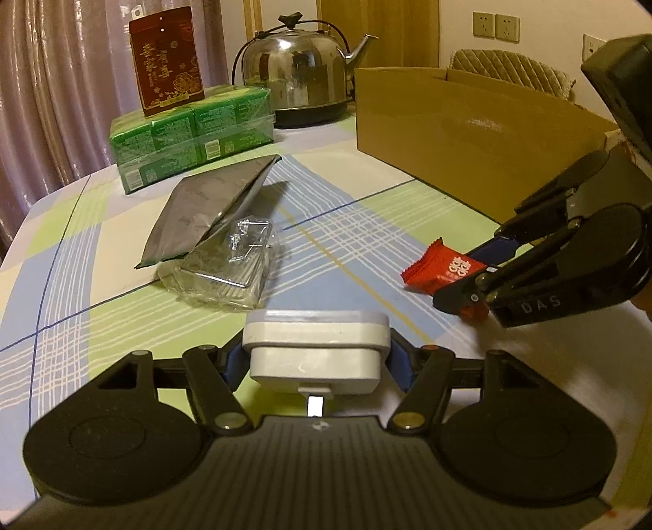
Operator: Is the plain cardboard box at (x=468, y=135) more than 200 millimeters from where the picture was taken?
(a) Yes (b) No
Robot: a
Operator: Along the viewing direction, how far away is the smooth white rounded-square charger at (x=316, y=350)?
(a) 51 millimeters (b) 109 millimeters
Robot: b
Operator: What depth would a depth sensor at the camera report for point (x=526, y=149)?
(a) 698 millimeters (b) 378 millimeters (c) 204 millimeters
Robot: c
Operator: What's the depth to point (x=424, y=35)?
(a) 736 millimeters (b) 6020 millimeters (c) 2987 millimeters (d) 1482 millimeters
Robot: a
